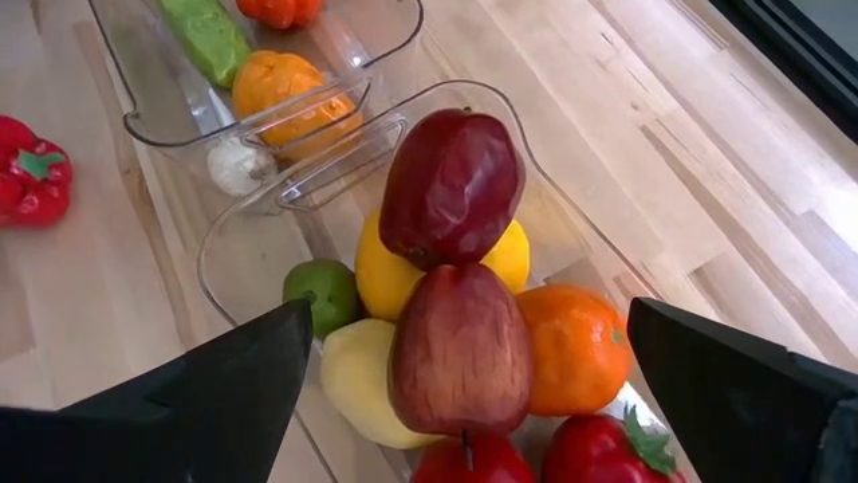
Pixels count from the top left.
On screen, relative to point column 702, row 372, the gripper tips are higher.
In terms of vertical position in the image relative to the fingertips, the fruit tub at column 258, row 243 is further up.
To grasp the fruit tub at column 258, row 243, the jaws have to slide left.
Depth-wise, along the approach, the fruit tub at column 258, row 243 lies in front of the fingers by 0.192 m.
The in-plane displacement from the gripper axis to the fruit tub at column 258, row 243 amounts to 0.138 m left and 0.052 m down.
